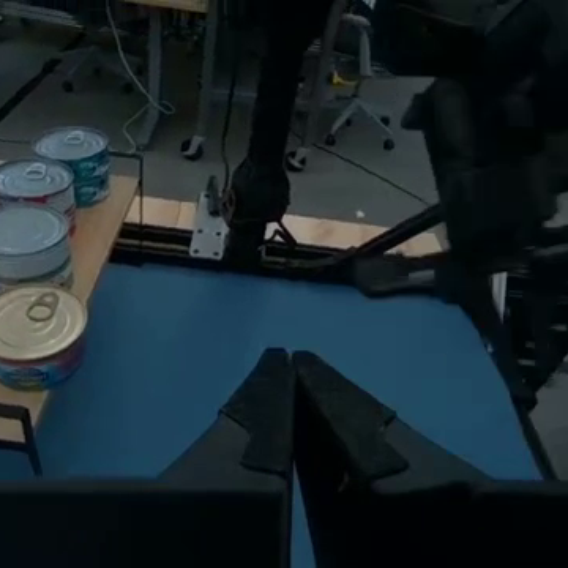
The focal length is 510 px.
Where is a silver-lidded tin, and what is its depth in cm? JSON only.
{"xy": [32, 180], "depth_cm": 53.1}
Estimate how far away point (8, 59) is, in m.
3.537
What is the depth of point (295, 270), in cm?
79.3
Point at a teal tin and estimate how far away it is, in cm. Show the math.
Location: (71, 144)
Edges: (58, 128), (108, 192)
Span in pixels = sqrt((108 - 58)^2 + (192 - 128)^2) = 81 px
True span ≈ 9.9 cm
Depth = focal length * true span / span in pixels = 510 * 9.9 / 81 = 62.3 cm
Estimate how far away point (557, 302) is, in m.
0.818
